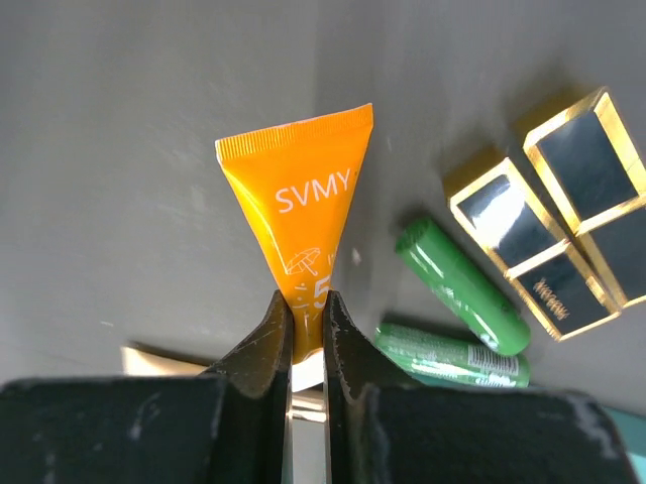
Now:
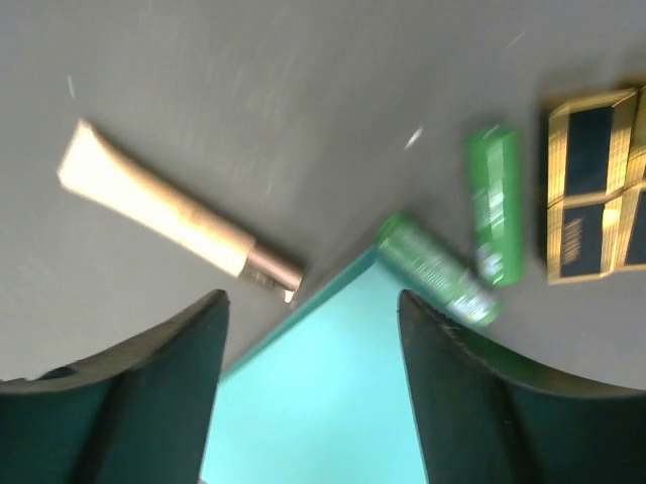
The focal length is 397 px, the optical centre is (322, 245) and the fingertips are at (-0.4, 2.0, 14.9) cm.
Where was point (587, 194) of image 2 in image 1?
[528, 259]
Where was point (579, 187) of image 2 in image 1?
[516, 257]
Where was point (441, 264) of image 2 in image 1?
[440, 355]
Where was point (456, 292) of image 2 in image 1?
[471, 374]
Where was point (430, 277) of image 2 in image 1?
[437, 370]
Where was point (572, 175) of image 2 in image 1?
[503, 250]
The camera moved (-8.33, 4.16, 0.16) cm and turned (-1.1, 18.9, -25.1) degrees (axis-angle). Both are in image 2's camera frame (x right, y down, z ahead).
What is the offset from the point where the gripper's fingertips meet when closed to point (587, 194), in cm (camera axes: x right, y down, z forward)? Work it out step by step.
In image 1: (528, 259)
Lens distortion: small
With the camera's turn undone = (528, 259) rotated by (1.1, -18.9, 25.1) degrees = (364, 301)
Shift in x = 364 - 587 = -223 px
Pixels from centre = 364 - 322 = 42 px
Depth = (focal length · move right - pixels from centre · move ahead) / shift = (397 · (-8.33) - 42 · 0.16) / (-223) = (-3307.01 - 6.72) / (-223) = -3313.73 / (-223) = 14.9 cm
Right of the camera ≈ 10.1 cm
Down from the camera ≈ -2.0 cm
Offset = (right, down, depth) - fingertips = (10.1, -2.0, 14.9) - (-0.4, 2.0, 14.9) = (10.5, -4.0, 0.0) cm
Would the fingertips close on that exact spot? no
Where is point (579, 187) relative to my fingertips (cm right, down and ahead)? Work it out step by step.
In image 1: (516, 257)
Lens distortion: small
With the camera's turn undone = (516, 257) rotated by (1.1, -18.9, 25.1) degrees = (356, 296)
Shift in x = 356 - 579 = -223 px
Pixels from centre = 356 - 322 = 34 px
Depth = (focal length · move right - pixels from centre · move ahead) / shift = (397 · (-8.33) - 34 · 0.16) / (-223) = (-3307.01 - 5.44) / (-223) = -3312.45 / (-223) = 14.9 cm
Right of the camera ≈ 9.8 cm
Down from the camera ≈ -2.2 cm
Offset = (right, down, depth) - fingertips = (9.8, -2.2, 14.9) - (-0.4, 2.0, 14.9) = (10.2, -4.2, 0.0) cm
Would the fingertips close on that exact spot? no
